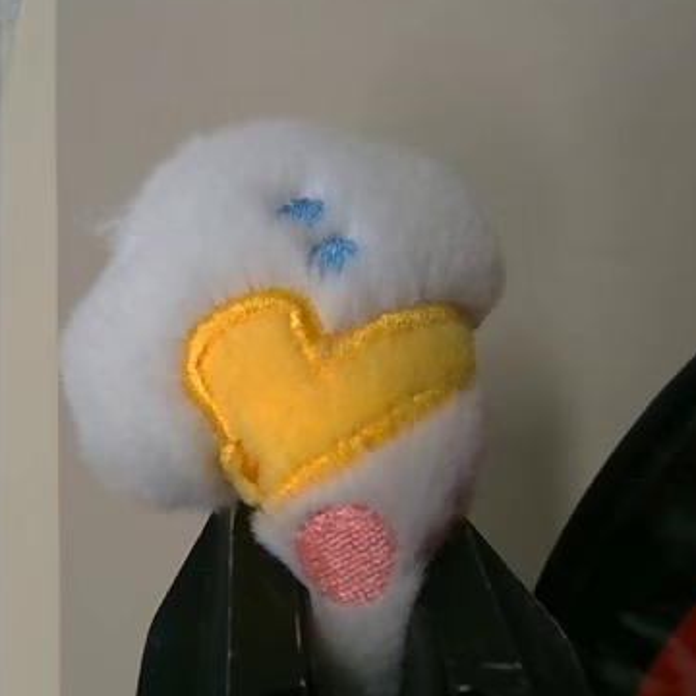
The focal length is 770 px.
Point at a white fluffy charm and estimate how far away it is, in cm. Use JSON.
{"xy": [287, 327], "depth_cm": 6.8}
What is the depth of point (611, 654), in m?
0.108
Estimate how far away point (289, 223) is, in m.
0.072
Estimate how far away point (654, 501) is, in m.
0.106
